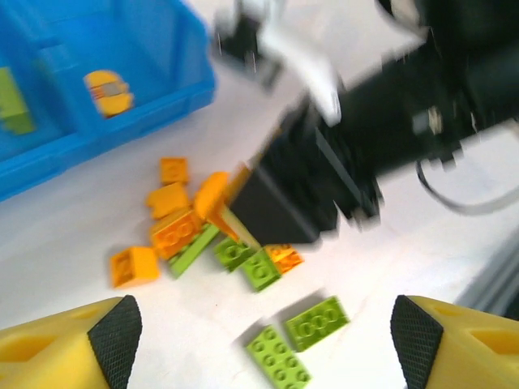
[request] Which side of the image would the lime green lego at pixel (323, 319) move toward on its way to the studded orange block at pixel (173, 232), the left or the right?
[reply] left
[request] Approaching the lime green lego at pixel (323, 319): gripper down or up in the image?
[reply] down
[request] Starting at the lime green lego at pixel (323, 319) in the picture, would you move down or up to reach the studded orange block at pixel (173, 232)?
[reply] up
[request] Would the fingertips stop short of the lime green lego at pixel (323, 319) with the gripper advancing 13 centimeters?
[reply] yes
